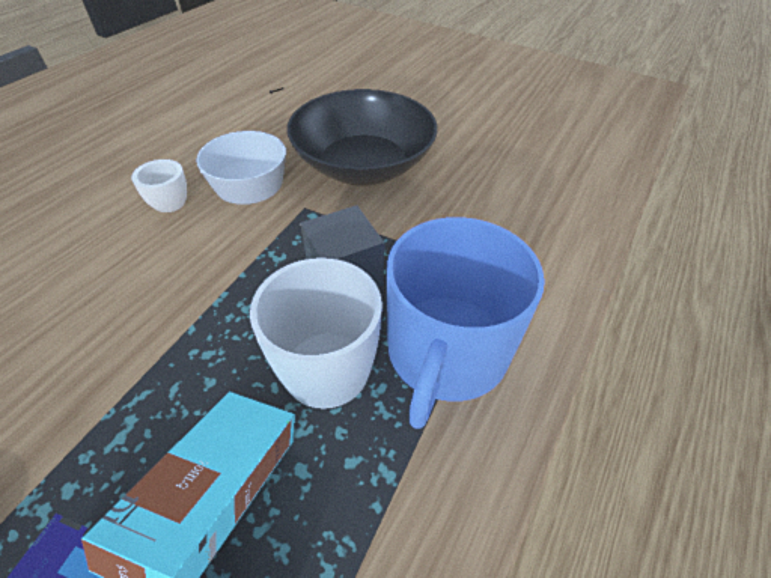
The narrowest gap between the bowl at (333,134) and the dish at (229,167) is 0.008 meters.
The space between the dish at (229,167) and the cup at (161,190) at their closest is 0.015 meters.
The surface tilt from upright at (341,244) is 90 degrees.
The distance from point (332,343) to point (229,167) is 0.259 meters.
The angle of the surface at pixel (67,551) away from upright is 90 degrees.
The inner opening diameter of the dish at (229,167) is 0.084 meters.
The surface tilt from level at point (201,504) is 24 degrees.
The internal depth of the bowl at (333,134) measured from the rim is 0.040 meters.
